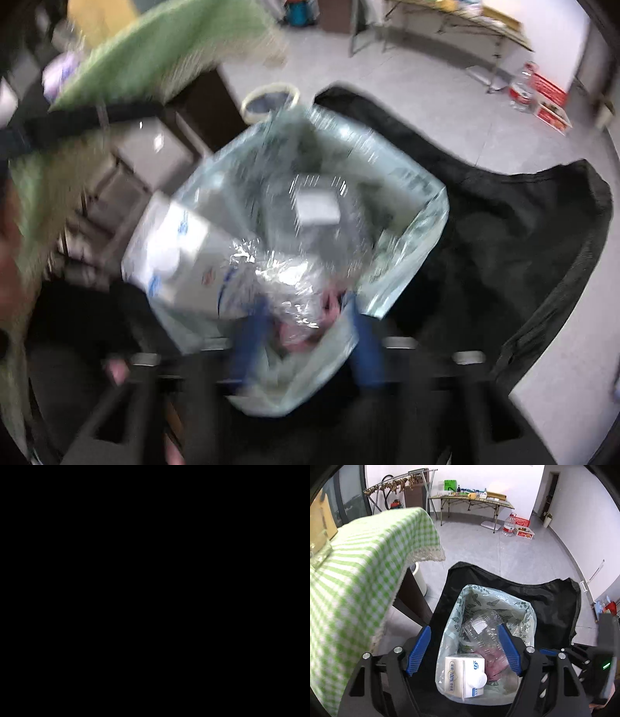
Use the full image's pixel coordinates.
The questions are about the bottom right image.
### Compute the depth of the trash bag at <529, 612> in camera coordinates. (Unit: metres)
0.289 metres

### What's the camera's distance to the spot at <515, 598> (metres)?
0.295 metres

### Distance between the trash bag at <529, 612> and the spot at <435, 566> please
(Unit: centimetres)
99.2 centimetres

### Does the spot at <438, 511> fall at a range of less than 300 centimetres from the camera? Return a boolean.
true

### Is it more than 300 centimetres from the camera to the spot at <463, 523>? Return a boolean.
false

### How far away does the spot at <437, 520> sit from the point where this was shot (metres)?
1.713 metres

